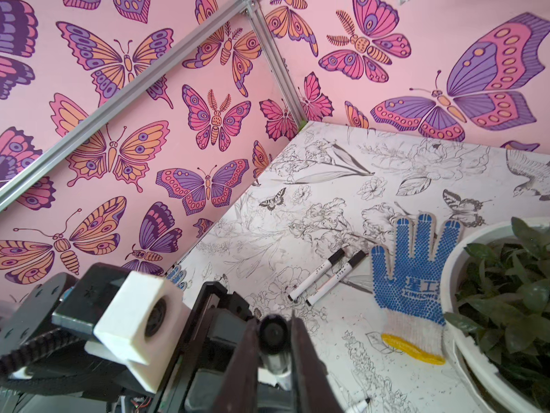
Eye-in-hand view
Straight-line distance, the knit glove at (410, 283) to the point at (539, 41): 14.3 inches.
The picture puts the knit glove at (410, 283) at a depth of 14.7 inches.
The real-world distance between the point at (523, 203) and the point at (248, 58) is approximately 27.8 inches.
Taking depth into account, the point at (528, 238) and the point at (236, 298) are 10.0 inches apart.
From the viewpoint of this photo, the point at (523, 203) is 14.4 inches away.
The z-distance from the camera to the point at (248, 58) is 27.3 inches.
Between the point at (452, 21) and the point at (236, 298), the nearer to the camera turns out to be the point at (236, 298).
